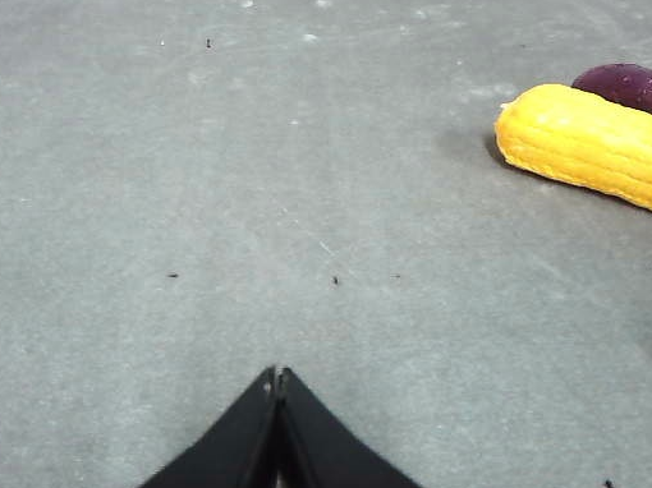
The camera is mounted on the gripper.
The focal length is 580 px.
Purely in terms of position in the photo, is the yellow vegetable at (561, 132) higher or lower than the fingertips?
In the photo, the yellow vegetable at (561, 132) appears higher than the fingertips.
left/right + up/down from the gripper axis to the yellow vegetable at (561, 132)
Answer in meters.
Move 0.141 m to the right and 0.035 m up.
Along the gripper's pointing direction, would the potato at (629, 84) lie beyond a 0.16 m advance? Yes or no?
Yes
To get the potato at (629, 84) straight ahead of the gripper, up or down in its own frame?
In the tool frame, pointing straight at the potato at (629, 84) requires the gripper to move up.
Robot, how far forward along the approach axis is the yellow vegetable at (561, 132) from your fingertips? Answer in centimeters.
Roughly 18.0 cm ahead of the tips.
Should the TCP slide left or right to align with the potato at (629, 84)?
The answer is right.
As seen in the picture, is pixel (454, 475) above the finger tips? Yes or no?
No.
